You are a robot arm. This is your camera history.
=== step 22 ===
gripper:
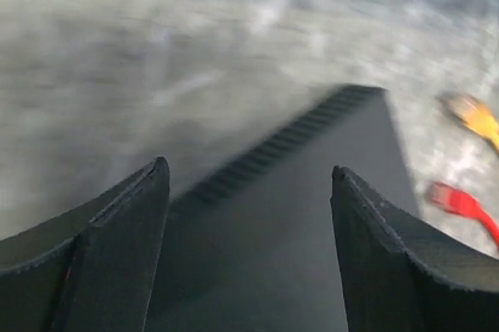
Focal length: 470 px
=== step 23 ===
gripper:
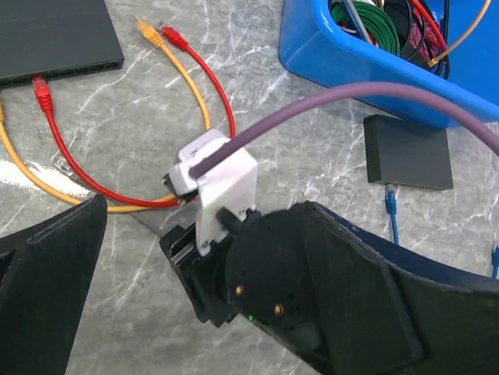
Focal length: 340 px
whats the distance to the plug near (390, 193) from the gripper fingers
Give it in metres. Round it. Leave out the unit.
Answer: 0.45
